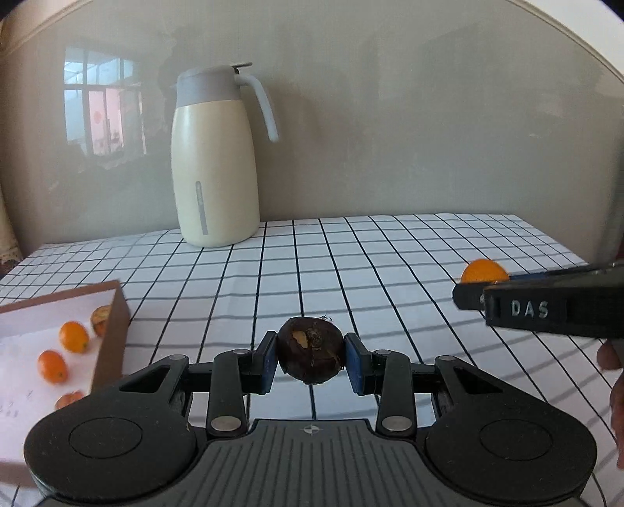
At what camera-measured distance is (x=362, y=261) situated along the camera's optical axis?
381mm

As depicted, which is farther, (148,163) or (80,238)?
(80,238)

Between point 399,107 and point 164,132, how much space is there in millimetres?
424

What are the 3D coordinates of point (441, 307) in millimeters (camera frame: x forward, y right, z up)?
(288, 138, -41)

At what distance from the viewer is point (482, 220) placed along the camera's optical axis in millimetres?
518

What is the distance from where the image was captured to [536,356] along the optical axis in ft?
0.683

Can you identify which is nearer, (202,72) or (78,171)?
(202,72)

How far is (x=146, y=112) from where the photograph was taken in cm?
40.8

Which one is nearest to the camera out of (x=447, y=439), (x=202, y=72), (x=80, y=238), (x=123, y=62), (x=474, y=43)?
(x=447, y=439)

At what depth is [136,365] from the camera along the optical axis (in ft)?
0.715

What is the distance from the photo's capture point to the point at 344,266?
37.0cm

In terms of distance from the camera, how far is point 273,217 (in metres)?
0.528

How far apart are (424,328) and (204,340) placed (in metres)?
0.208

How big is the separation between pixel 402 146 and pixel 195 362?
0.484 metres

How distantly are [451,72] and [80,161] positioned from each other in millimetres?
754

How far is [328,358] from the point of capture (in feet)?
0.424

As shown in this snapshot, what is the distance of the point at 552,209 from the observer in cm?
57.8

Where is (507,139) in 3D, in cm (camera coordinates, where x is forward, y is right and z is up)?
(48.8, 43.0, 28.5)

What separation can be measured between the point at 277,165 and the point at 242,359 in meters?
0.440

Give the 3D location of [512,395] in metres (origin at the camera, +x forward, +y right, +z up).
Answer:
(0.062, 0.056, -0.035)

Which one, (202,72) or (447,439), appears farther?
(202,72)

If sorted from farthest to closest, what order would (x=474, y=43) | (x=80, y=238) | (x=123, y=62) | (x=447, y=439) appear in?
1. (x=80, y=238)
2. (x=474, y=43)
3. (x=123, y=62)
4. (x=447, y=439)

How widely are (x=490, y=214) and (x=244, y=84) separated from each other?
550 millimetres
